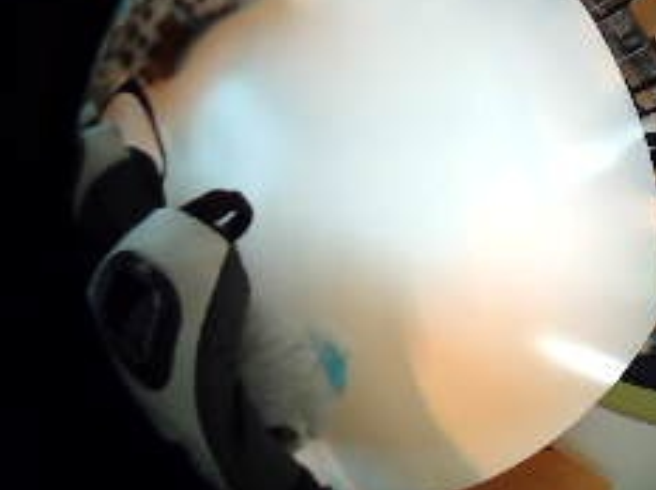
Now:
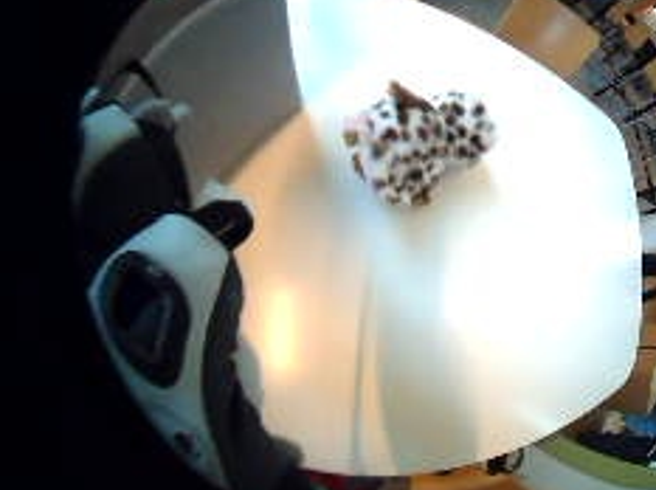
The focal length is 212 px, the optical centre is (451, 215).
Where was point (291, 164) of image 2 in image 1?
out of view
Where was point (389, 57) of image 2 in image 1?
out of view
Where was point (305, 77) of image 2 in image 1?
out of view
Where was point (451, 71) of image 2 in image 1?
out of view
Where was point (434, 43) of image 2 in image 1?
out of view
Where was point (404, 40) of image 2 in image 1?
out of view
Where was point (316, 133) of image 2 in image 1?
out of view
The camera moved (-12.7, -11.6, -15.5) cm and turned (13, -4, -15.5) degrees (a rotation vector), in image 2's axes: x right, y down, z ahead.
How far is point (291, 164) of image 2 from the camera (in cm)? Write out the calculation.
In image 1: out of view, so can't triangulate
Depth by eye ≈ 18.4 cm
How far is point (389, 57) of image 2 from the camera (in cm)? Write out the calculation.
In image 1: out of view, so can't triangulate
Depth by eye ≈ 25.4 cm
